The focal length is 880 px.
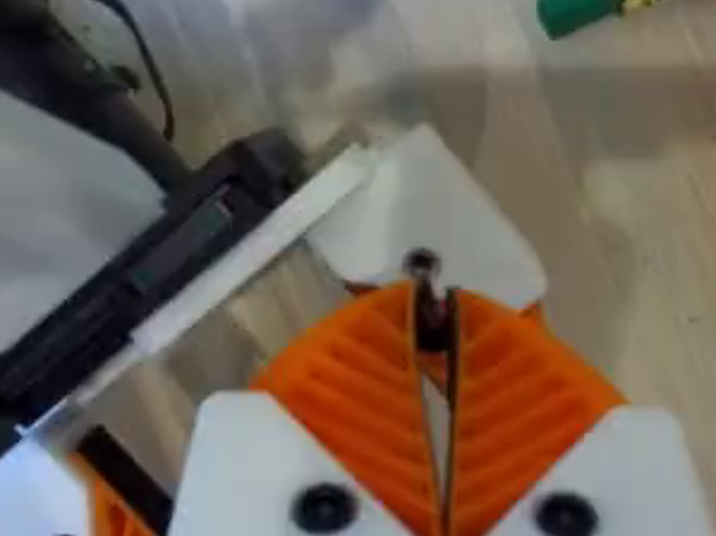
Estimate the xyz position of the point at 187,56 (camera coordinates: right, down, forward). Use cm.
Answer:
(-7.5, -9.4, 39.8)

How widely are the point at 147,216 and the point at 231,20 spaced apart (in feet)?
0.653

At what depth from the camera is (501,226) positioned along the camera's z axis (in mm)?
219

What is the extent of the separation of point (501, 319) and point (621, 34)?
242 millimetres

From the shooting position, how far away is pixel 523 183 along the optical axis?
390 mm

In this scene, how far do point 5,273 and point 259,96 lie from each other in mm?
214

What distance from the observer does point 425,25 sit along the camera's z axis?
382 mm

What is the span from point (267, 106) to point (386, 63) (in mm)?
57

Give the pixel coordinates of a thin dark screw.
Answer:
(427, 309)

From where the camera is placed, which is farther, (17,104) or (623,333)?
(623,333)

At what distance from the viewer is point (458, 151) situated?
39.1cm

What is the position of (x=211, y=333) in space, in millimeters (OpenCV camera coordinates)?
(-69, 31, 423)

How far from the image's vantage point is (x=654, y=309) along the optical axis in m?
0.393

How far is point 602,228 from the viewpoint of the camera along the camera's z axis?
38.9cm

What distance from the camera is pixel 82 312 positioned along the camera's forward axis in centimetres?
21.9

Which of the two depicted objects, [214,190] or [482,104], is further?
[482,104]

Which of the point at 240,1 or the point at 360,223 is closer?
the point at 360,223

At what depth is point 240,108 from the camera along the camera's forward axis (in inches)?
15.74
